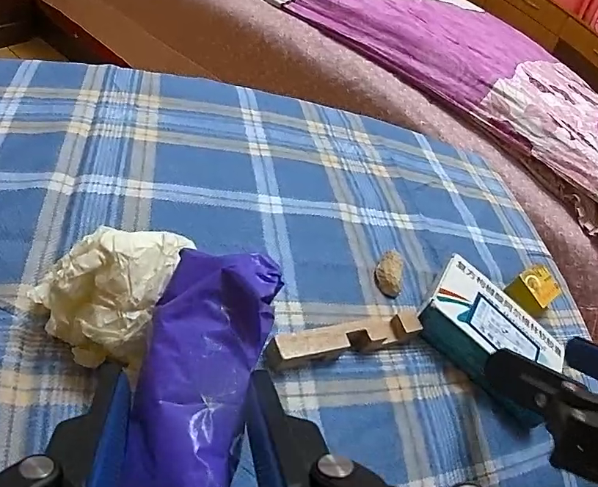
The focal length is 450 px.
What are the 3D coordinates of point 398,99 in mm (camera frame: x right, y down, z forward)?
(173, -237, 719)

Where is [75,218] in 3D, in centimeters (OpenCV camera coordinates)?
(-9.7, -1.2, 18.0)

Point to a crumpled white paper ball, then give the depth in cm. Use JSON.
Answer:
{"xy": [106, 290], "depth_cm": 12.4}

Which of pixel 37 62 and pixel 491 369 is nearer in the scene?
pixel 491 369

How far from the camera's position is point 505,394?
179 millimetres

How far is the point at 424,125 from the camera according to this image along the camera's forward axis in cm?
70.0

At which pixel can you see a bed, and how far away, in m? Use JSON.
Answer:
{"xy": [344, 23], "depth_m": 0.795}

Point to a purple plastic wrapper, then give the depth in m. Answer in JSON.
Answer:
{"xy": [201, 376], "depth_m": 0.107}

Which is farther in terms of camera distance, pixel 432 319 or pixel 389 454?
pixel 432 319

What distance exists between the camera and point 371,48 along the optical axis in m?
0.763

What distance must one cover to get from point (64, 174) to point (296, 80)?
651mm

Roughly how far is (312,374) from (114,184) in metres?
0.127

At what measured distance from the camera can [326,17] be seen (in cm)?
80.5

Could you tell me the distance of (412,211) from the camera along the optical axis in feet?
0.929

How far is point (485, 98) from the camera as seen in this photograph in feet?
2.319

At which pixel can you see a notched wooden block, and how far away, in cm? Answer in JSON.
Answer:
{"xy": [344, 342], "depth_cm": 17.9}

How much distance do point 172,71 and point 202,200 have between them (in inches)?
34.07

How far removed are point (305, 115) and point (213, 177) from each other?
0.113 metres

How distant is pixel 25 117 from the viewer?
21.3 centimetres

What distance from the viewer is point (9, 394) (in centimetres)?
12.0

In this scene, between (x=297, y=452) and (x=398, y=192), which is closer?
(x=297, y=452)
